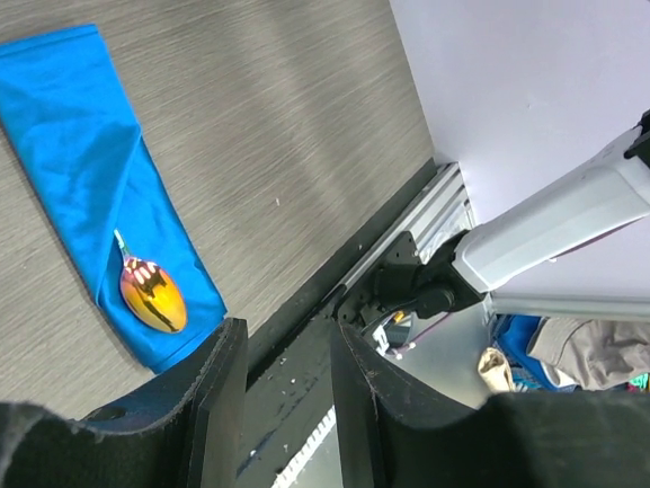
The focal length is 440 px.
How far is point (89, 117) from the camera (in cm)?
32.2
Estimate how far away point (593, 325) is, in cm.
84.5
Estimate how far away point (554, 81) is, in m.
0.614
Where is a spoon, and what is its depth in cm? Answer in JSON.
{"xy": [150, 292], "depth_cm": 34.5}
